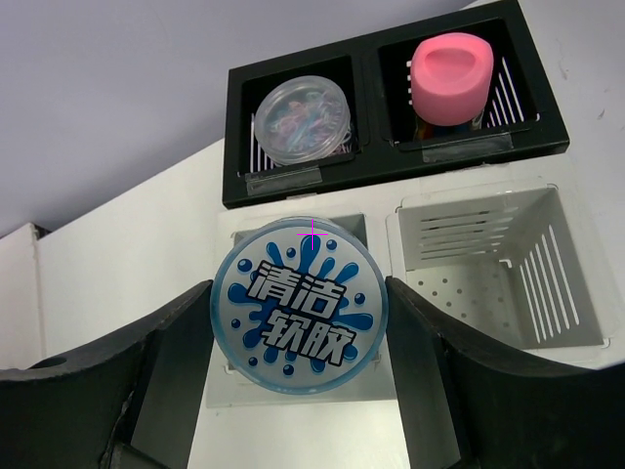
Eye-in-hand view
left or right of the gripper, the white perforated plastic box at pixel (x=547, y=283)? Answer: Right
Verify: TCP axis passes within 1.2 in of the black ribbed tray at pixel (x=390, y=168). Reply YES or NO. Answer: NO
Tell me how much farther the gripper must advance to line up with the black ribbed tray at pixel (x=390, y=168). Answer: 3.2 in
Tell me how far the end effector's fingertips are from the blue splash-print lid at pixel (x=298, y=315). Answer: 0.8 in
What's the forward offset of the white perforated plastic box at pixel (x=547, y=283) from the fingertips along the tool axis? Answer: 1.2 in
